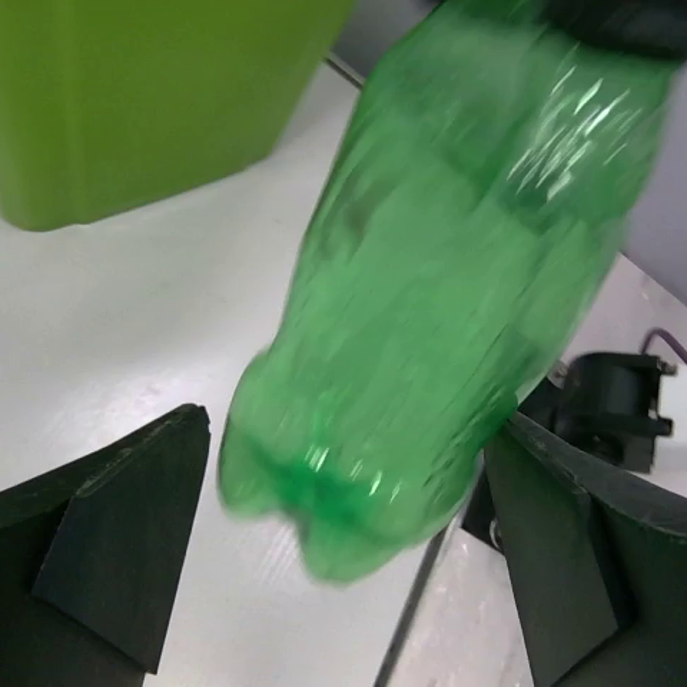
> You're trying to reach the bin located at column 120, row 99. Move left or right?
Hmm, left.
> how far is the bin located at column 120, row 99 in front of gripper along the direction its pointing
Close to 22.4 centimeters.
